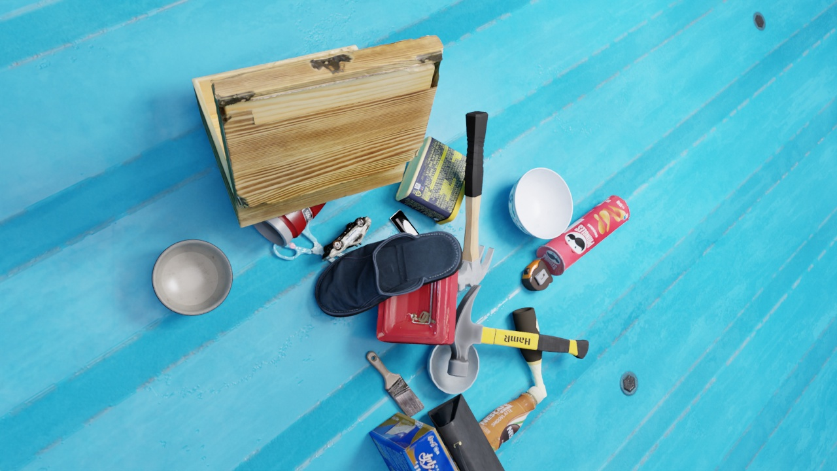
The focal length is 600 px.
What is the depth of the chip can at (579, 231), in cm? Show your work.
Edge pixels: (545, 264), (624, 200)
Actual span across the view ≈ 21.8 cm
Span in the image = sqrt((624 - 545)^2 + (264 - 200)^2) = 102 px
Depth = focal length * actual span / span in the image = 600 * 21.8 / 102 = 128.2 cm
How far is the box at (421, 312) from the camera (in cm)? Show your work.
Edge pixels: (377, 308), (456, 308)
Actual span across the view ≈ 13.8 cm
Span in the image = 456 - 377 = 79 px
Depth = focal length * actual span / span in the image = 600 * 13.8 / 79 = 104.8 cm
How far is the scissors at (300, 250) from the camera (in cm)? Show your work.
Edge pixels: (277, 257), (316, 237)
Actual span across the view ≈ 7.6 cm
Span in the image = sqrt((316 - 277)^2 + (257 - 237)^2) = 44 px
Depth = focal length * actual span / span in the image = 600 * 7.6 / 44 = 103.6 cm
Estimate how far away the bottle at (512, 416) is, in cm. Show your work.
Edge pixels: (486, 437), (539, 390)
Actual span across the view ≈ 13.6 cm
Span in the image = sqrt((539 - 486)^2 + (437 - 390)^2) = 71 px
Depth = focal length * actual span / span in the image = 600 * 13.6 / 71 = 114.9 cm
